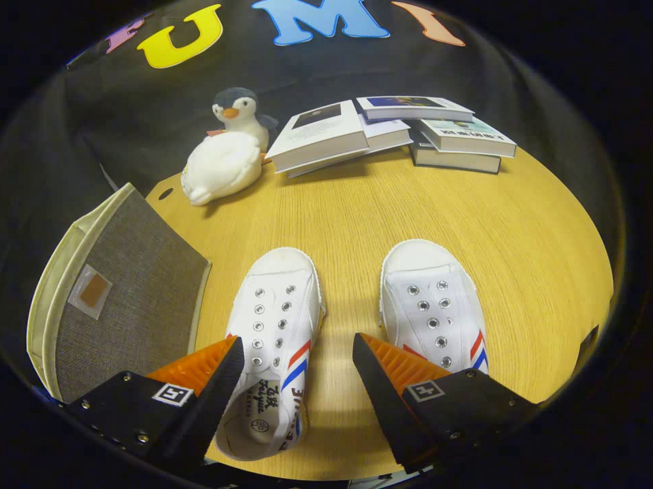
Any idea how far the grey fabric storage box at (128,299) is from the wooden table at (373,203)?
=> 31.9 cm
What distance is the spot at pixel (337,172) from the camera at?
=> 36.8 cm
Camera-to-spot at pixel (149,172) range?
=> 63.8 cm
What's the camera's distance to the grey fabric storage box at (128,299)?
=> 13.8 cm
